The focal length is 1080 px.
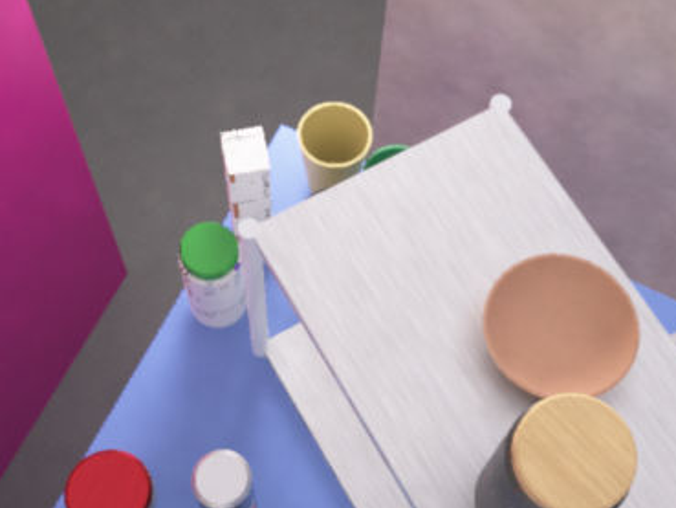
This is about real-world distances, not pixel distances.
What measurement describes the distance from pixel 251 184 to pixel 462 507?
1.300 feet

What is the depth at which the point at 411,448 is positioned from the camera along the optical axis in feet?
2.620

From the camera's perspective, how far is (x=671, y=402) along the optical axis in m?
0.820

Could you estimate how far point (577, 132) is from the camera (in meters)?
1.593

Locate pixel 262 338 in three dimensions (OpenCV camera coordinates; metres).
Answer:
(-0.075, 0.084, 1.081)

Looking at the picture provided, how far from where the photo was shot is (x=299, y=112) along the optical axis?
220.7 cm

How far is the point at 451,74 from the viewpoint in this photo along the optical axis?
5.300 ft

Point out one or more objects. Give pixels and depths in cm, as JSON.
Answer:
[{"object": "can", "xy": [110, 496], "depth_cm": 103.2}, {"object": "cup", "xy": [332, 143], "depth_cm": 119.9}, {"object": "jar", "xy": [213, 274], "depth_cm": 101.8}]

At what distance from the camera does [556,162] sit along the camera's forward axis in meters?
1.684

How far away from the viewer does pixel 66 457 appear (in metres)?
1.901

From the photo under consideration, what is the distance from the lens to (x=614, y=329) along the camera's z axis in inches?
32.68

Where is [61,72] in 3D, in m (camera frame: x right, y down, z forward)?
(-0.564, -0.370, 2.227)
